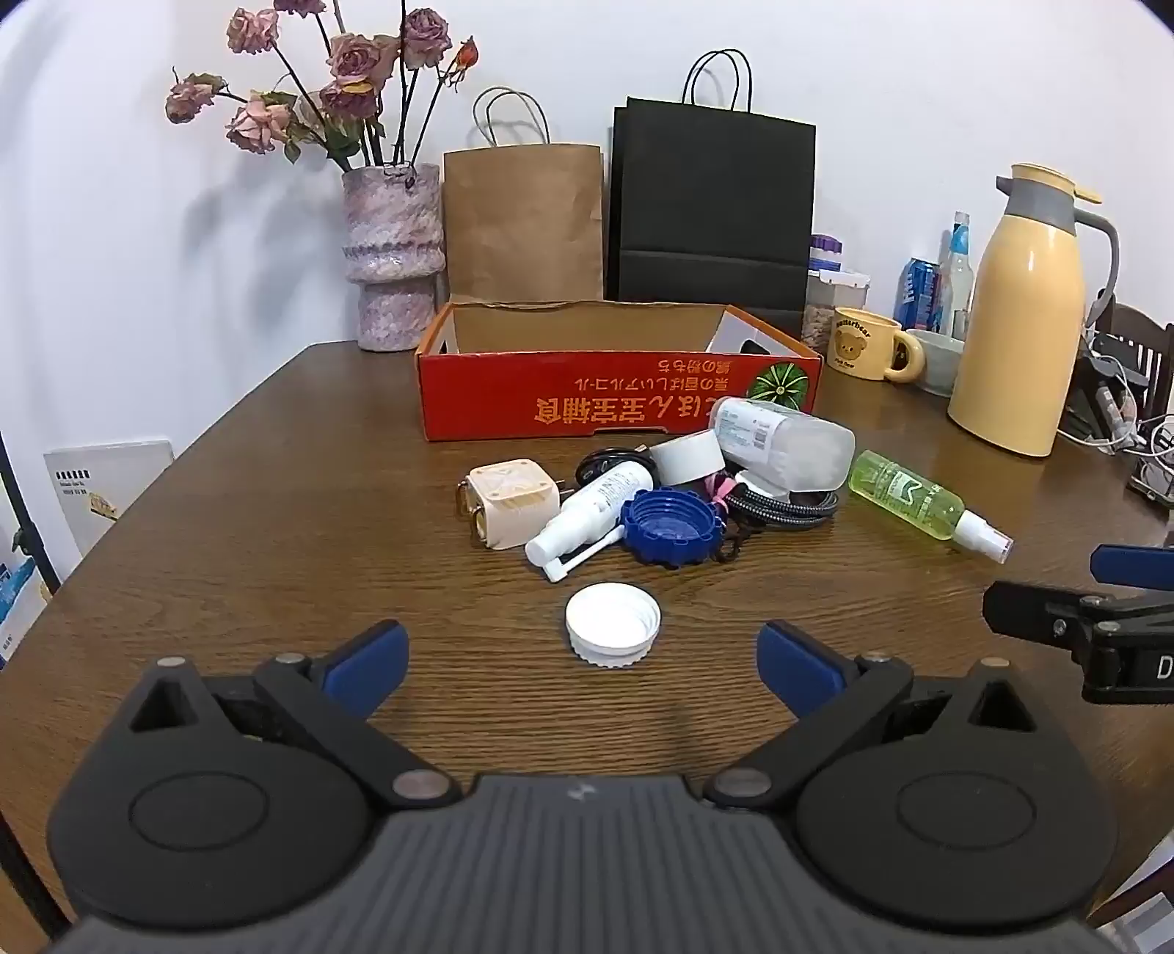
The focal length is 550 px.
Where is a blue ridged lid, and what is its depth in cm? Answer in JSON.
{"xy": [668, 527], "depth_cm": 29.4}
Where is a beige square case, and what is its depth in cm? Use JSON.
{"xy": [507, 503], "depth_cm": 28.5}
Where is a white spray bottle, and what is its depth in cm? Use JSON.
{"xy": [588, 514], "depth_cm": 28.8}
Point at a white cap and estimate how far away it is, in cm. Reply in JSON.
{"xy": [613, 626], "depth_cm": 22.7}
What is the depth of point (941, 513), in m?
0.300
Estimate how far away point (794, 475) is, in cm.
31.9
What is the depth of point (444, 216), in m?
0.642
